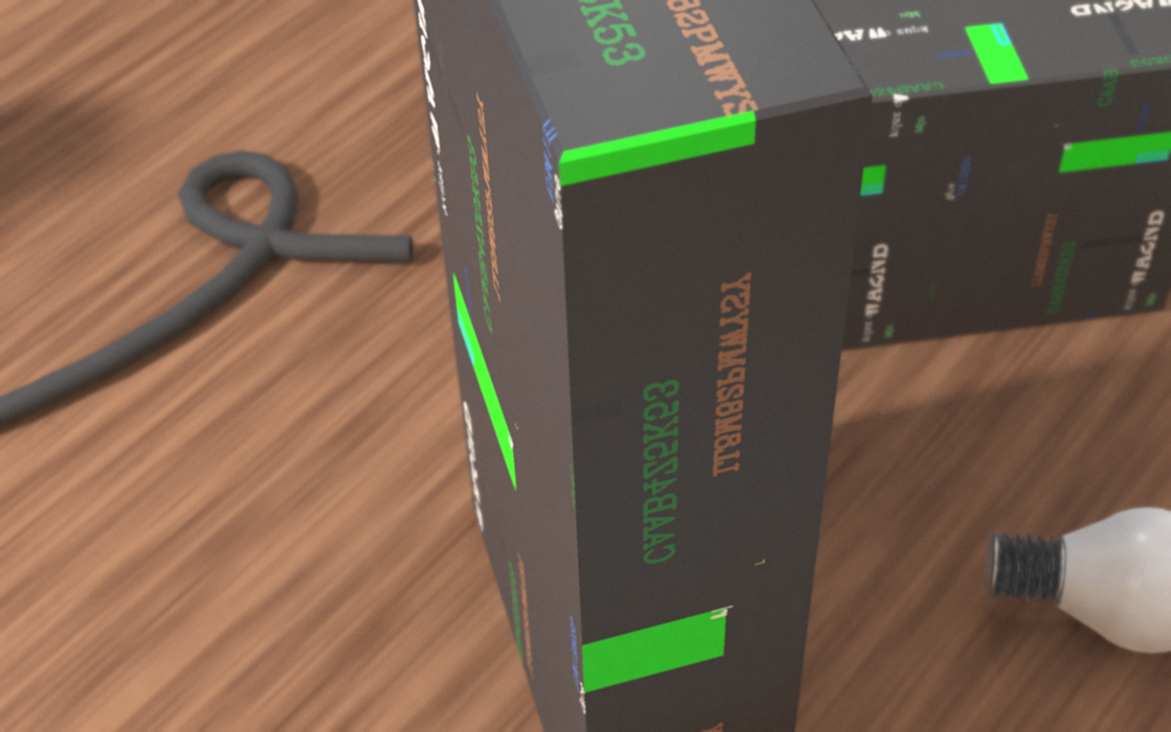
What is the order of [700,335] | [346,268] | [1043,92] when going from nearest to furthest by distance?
[700,335] → [1043,92] → [346,268]

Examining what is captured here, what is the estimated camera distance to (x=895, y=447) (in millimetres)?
398

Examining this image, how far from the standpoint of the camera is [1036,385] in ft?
1.340

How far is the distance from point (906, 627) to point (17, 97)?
0.909 feet

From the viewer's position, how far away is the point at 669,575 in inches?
10.30

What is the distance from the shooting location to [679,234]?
0.210 metres

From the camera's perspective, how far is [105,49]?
497 millimetres

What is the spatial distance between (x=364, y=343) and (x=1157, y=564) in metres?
0.184

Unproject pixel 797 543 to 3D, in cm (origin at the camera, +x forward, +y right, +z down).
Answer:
(26.5, 3.1, 2.6)

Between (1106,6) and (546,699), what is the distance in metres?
0.185

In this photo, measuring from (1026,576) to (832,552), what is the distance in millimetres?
43

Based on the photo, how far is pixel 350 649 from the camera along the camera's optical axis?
0.367 meters

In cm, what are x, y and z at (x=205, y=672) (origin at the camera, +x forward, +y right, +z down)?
(36.4, -7.7, 6.2)

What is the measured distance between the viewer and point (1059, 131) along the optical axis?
37.4cm

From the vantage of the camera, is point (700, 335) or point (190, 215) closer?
point (700, 335)

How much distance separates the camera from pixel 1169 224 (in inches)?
15.75

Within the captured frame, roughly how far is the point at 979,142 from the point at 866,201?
0.026 meters

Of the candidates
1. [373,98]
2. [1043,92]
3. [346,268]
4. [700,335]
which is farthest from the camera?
[373,98]

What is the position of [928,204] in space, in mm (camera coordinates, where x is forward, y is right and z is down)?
(384, 73, -34)

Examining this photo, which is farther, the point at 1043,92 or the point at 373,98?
the point at 373,98

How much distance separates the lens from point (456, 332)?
13.31 inches

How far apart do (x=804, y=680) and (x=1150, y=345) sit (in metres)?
0.123
